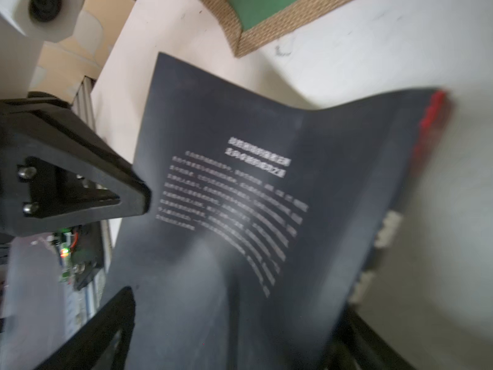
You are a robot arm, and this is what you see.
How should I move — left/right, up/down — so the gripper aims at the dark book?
Right: 0.029 metres, up: 0.039 metres.
